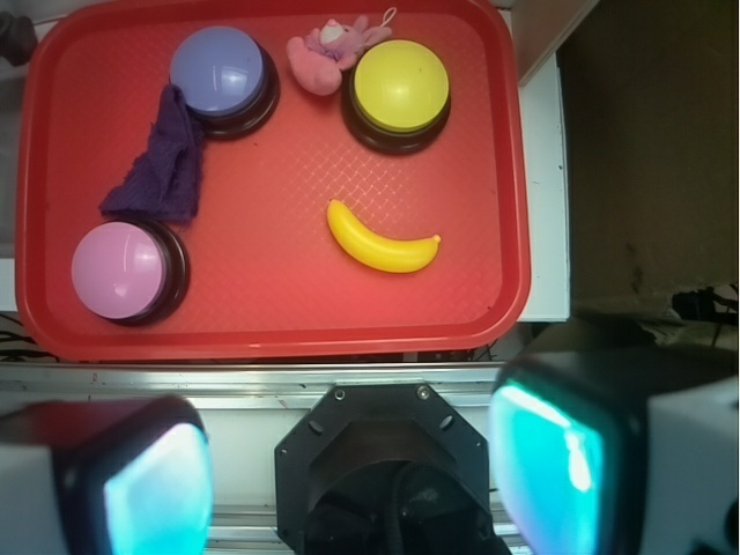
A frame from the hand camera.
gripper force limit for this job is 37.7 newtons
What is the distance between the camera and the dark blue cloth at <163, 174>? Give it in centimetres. 27.2
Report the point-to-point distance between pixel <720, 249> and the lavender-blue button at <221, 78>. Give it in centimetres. 38.0
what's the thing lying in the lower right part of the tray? it's a yellow banana, probably a toy one.
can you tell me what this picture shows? it's a view from above of a red tray holding three round buttons, a purple cloth, a pink plush toy and a banana, with gripper parts along the bottom edge.
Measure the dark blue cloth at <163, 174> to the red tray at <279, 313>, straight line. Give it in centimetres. 13.3
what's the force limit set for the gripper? the gripper force limit is 37.7 newtons.
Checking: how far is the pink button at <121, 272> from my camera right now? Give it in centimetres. 26.1
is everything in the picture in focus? no, the stuff on the tray is fairly sharp but the gripper parts at the bottom corners are blurry.
